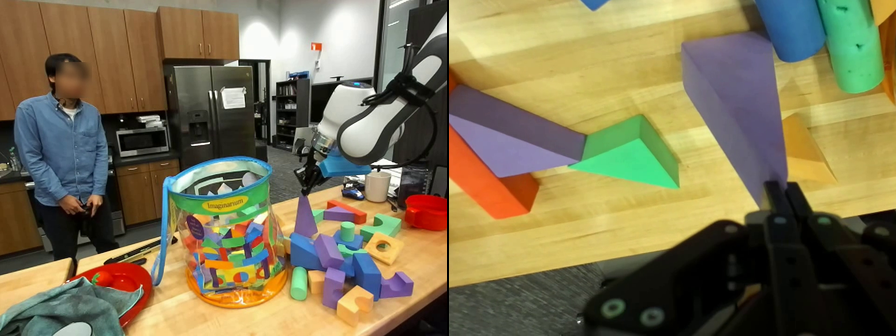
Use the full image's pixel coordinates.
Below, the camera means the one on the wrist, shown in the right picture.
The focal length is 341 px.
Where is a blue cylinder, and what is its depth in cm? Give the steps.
Pixel: (792, 30)
Edge pixels: (767, 33), (820, 18)
Apparent size = sqrt((820 - 767)^2 + (33 - 18)^2) = 55 px
True size: about 3.8 cm
Distance = focal length * true size / apparent size = 341 * 3.8 / 55 = 23.6 cm
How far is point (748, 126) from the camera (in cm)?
19.0
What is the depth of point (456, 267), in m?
0.445
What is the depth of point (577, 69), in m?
0.275
